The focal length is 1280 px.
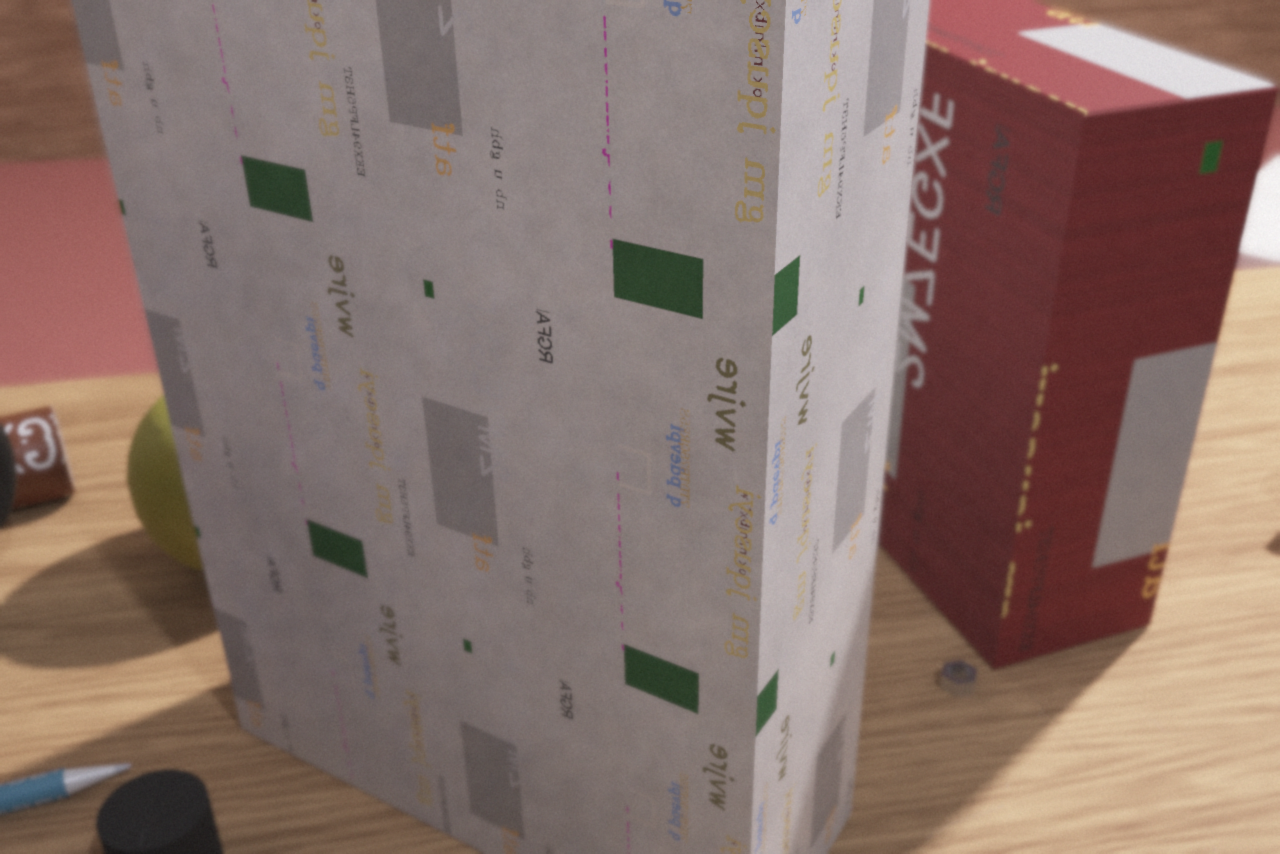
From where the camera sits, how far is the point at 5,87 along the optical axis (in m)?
2.890

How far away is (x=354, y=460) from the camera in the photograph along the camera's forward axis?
0.278 metres

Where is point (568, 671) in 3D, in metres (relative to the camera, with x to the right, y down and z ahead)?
(-0.015, 0.052, 0.271)

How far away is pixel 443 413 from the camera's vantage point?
0.256 m

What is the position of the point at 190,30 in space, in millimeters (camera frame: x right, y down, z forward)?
(-86, -76, 245)

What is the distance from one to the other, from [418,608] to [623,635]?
5.7 centimetres

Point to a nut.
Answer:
(963, 675)

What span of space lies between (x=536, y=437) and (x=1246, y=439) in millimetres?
349

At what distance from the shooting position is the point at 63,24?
283.4cm

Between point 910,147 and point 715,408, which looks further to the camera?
point 910,147

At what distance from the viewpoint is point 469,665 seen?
289 millimetres

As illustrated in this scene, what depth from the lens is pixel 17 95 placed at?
2902 mm

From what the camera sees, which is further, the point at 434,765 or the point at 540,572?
the point at 434,765

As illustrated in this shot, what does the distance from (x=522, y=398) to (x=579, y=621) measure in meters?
0.050

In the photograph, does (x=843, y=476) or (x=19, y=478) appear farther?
(x=19, y=478)

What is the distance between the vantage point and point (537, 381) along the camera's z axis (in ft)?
0.780

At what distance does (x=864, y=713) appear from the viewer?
0.364 metres

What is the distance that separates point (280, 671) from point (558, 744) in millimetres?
91
